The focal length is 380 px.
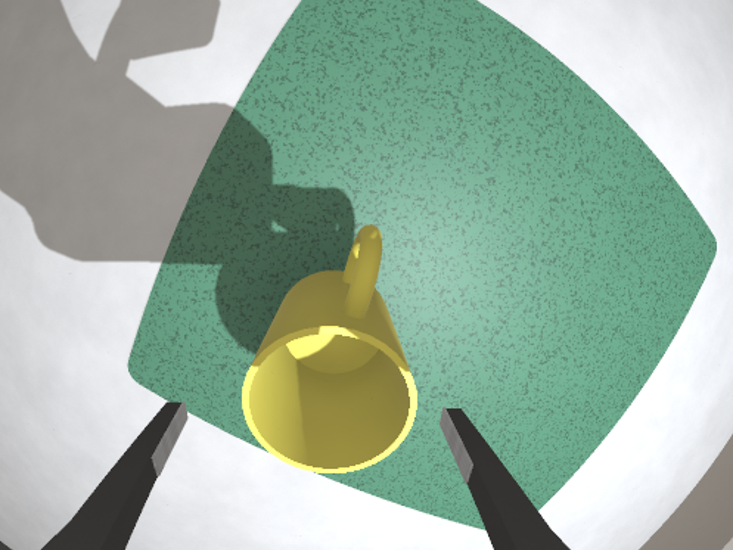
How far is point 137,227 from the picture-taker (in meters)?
0.23

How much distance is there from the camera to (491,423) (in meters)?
0.28

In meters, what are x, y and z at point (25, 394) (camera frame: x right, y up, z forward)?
(-0.329, -0.111, 0.247)

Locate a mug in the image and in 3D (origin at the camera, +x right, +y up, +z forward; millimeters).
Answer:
[332,376], at (-22, -68, 246)

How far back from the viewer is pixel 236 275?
236 millimetres

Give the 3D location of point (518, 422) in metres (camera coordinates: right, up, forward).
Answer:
(0.126, -0.118, 0.277)

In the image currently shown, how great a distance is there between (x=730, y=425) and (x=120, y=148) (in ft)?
2.43

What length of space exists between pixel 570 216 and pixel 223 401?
0.29 metres

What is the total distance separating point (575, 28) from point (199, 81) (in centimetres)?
26.9

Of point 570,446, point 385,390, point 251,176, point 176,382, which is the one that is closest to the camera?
point 385,390

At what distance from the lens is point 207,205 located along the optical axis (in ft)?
0.73

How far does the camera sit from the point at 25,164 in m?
0.20

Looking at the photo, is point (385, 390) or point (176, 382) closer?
point (385, 390)

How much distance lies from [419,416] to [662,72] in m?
0.35

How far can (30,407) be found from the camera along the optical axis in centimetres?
25.0

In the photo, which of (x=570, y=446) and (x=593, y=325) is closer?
(x=593, y=325)

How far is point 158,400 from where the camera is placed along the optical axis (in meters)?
0.26

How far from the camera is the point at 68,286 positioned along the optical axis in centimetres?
22.9
